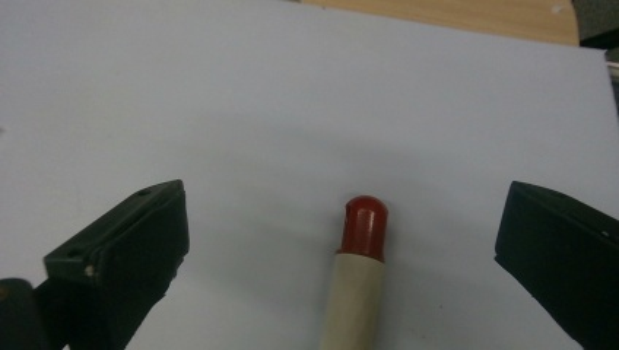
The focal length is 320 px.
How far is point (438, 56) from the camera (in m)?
0.220
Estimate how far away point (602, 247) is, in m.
0.062
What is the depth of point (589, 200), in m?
0.174
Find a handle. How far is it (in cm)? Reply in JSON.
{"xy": [354, 306], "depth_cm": 14.1}
